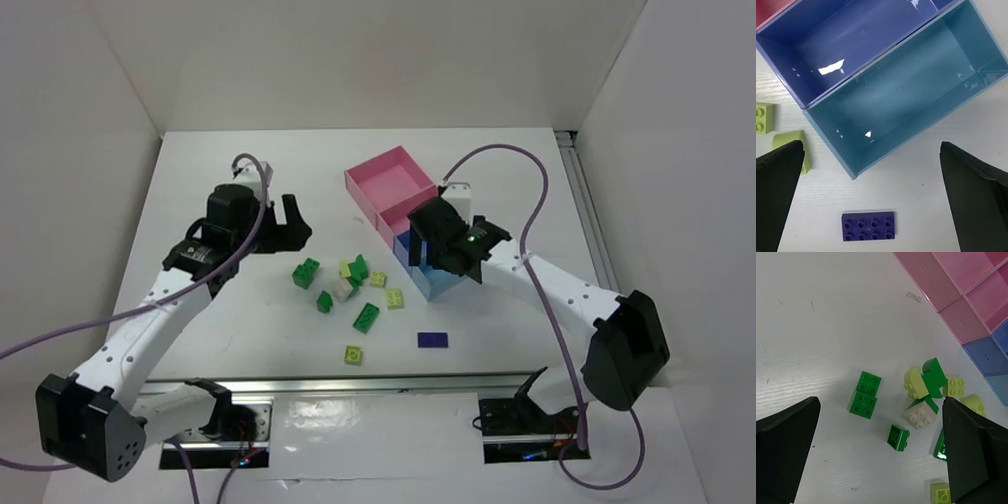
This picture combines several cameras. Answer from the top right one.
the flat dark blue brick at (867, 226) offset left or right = 1 cm left
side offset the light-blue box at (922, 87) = 5 cm right
